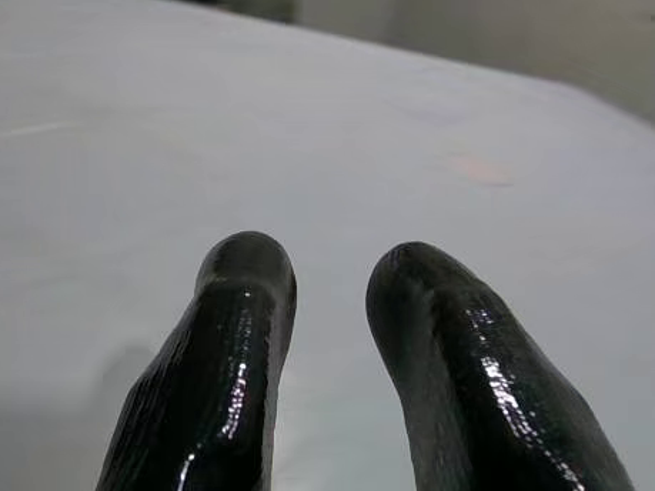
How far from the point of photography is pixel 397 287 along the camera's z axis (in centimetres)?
9.1

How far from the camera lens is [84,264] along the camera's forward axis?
0.701 ft

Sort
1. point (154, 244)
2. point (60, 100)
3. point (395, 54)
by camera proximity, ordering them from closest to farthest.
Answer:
1. point (154, 244)
2. point (60, 100)
3. point (395, 54)

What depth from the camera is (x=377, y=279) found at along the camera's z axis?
10.0cm

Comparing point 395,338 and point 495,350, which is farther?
point 395,338

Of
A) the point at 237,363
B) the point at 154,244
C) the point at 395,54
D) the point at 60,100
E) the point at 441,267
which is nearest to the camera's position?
the point at 237,363

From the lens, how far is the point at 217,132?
360 millimetres

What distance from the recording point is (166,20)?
0.602m

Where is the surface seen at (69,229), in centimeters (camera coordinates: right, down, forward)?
(-10.6, -0.7, 23.0)

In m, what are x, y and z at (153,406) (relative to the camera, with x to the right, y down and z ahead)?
(-0.019, 0.017, 0.062)

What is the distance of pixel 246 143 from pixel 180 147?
46 mm

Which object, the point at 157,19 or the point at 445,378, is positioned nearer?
the point at 445,378

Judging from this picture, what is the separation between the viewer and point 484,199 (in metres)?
0.383

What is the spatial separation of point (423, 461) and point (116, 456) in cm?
3.9

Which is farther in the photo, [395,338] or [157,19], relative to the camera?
[157,19]

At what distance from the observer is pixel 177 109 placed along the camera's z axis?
0.375 m

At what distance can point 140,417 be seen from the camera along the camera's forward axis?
2.45 inches

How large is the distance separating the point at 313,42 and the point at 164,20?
0.183 meters

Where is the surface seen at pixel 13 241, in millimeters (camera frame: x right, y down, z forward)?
(-120, -1, 213)

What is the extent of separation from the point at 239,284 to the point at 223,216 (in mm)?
199

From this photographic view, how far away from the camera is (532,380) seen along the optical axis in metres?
0.066

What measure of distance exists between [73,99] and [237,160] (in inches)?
4.48
